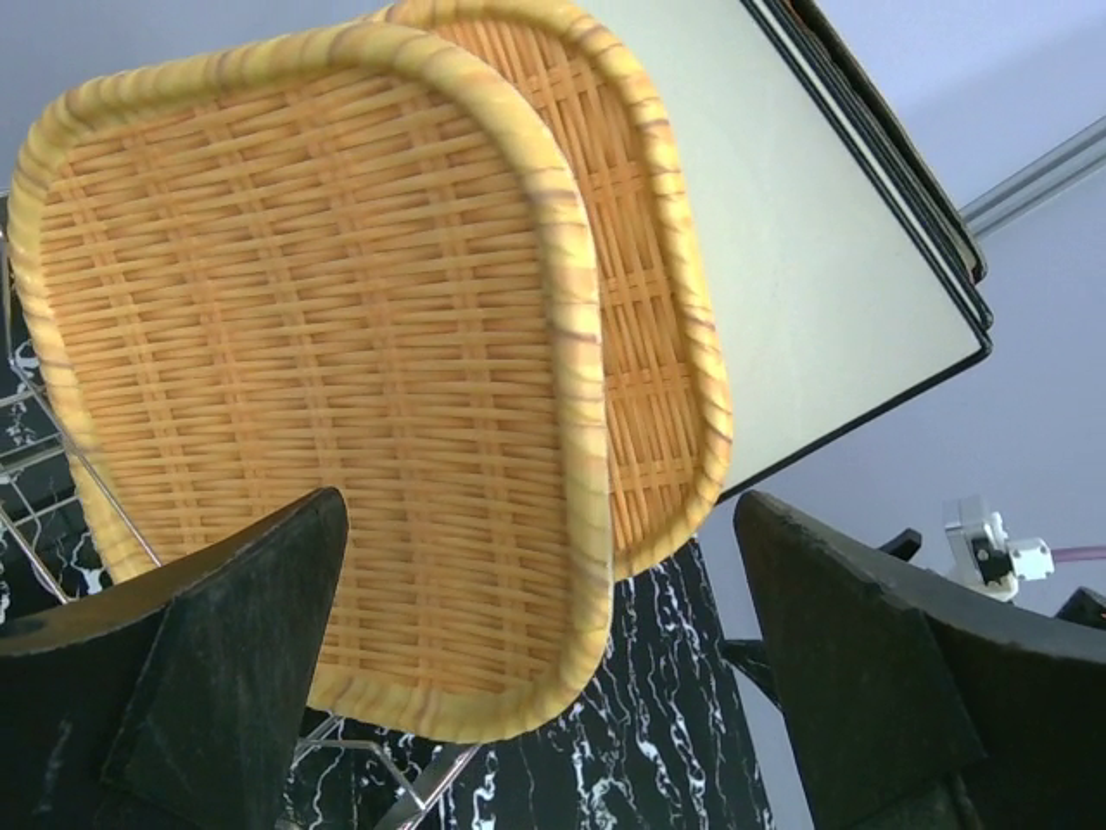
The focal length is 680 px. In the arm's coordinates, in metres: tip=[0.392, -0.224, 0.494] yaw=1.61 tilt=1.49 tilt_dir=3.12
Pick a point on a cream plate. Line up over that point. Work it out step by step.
Cream plate: at (832, 242)
Going straight down, the gripper lands at: (364, 619)
Offset right in the image ≈ 0.088 m
Offset up in the image ≈ 0.113 m
Image right, in the arm's axes = (cos(yaw), sin(yaw)) = (cos(1.61), sin(1.61)) = (-0.039, 0.999)
Image up, in the arm's axes = (-sin(yaw), cos(yaw)) = (-0.999, -0.039)
Move = offset right * image right + offset up * image up = 0.088 * (-0.039, 0.999) + 0.113 * (-0.999, -0.039) = (-0.116, 0.084) m
Goal = tip + move = (0.392, -0.224) + (-0.116, 0.084) = (0.276, -0.140) m
Length of the move = sqrt((-0.116)^2 + 0.084^2) = 0.143 m
Lined up before the move (within 0.02 m)? 0.143 >= 0.02, so no
